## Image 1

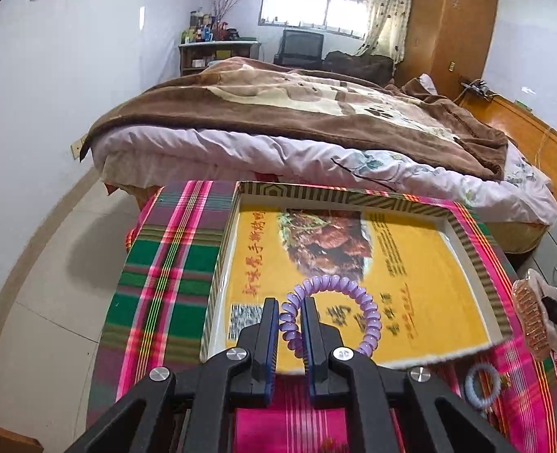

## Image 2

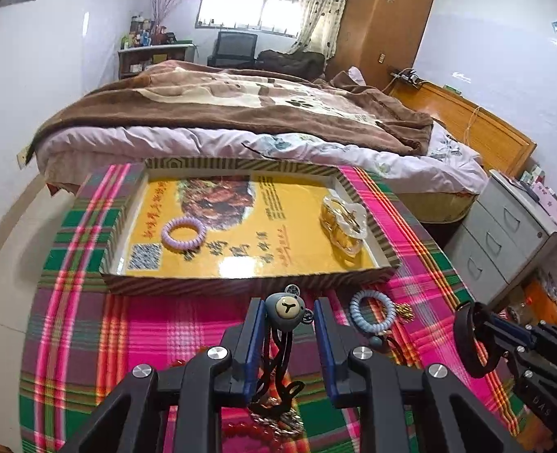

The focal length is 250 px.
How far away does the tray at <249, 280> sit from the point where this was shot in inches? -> 8.9
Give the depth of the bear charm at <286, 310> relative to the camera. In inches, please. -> 4.5
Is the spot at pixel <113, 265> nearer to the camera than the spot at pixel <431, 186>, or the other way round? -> spot at pixel <113, 265>
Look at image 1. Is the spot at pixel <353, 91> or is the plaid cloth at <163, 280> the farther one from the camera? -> spot at pixel <353, 91>
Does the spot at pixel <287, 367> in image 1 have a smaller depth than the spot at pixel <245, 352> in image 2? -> No.
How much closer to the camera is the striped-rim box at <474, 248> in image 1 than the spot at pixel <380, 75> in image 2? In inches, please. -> 61.8
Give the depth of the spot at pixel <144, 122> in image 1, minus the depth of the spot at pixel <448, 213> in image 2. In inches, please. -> -14.0
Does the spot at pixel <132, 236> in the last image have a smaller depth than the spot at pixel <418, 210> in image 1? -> Yes.
